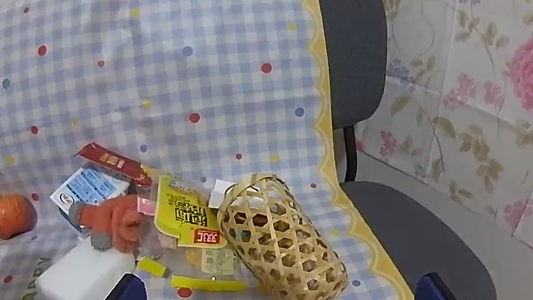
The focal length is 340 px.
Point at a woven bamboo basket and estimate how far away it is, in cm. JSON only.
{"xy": [281, 244], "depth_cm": 30.7}
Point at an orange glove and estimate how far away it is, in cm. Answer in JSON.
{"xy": [117, 222], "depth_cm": 34.7}
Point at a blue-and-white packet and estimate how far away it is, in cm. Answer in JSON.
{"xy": [87, 189], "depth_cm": 39.8}
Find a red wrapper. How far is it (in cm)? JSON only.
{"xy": [112, 162], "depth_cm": 41.5}
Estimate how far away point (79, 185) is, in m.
0.392
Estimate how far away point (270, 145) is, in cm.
52.4
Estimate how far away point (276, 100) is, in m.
0.498
